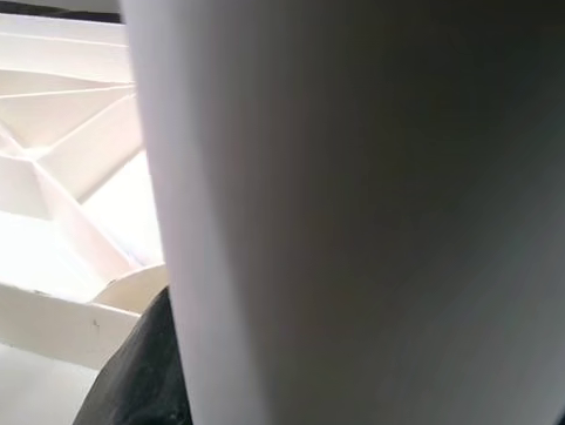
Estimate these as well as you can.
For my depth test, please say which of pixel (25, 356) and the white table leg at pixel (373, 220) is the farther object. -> pixel (25, 356)
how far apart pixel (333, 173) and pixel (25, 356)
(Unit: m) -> 0.14 m
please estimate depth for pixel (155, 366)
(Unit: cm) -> 6 cm
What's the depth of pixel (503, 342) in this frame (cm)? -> 6 cm
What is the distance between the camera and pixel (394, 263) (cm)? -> 5 cm
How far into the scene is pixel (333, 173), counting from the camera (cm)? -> 5 cm
